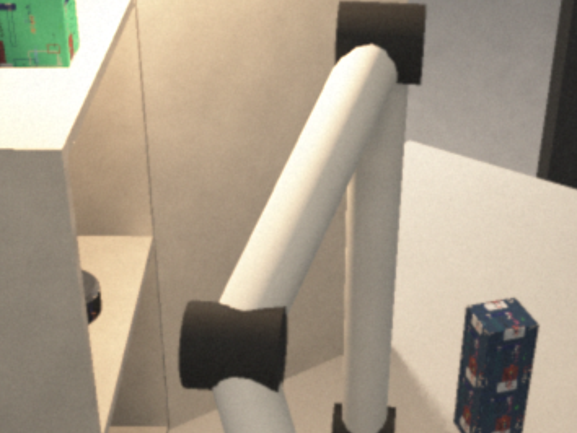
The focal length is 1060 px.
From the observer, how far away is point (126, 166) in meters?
1.229

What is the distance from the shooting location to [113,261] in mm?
1222

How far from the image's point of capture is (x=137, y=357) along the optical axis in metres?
1.358

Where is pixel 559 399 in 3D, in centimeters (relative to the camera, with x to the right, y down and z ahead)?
(38.5, 26.0, 148.7)

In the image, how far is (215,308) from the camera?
0.724m

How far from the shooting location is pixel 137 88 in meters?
1.183

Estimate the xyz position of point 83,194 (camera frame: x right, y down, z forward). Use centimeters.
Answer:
(-23.8, -2.5, 124.7)

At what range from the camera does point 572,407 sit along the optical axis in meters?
1.471

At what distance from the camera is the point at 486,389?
1340mm

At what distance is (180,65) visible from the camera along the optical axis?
1.208 meters

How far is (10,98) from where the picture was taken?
0.879 meters
